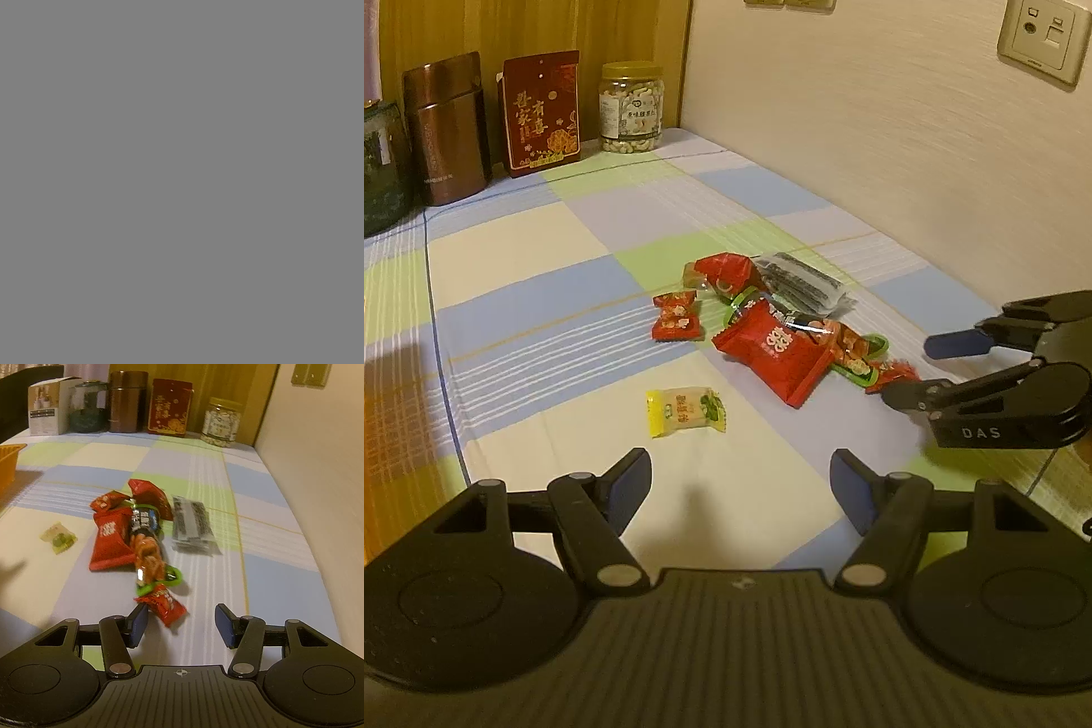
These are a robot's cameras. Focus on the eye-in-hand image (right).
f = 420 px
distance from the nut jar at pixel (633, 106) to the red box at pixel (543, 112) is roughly 0.133 metres
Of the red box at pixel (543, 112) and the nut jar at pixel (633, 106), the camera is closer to the red box.
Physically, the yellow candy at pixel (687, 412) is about 0.045 metres in length.
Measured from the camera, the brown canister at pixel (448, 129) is 0.362 metres away.
